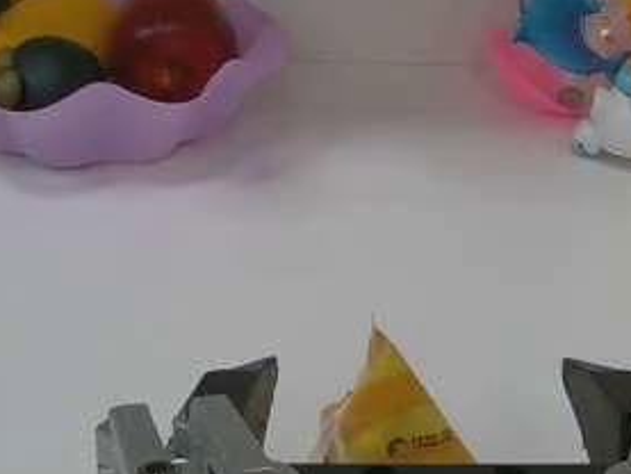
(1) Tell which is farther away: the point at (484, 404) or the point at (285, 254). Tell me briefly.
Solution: The point at (285, 254), by depth.
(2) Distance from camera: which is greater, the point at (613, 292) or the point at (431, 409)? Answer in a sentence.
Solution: The farther one is the point at (613, 292).
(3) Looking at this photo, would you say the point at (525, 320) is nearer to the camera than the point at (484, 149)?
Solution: yes
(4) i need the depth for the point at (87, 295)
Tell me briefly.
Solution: About 0.384 m from the camera.
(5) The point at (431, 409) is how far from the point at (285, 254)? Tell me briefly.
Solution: Looks like 0.195 m.
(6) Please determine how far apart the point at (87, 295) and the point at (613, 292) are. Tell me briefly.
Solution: About 0.229 m apart.
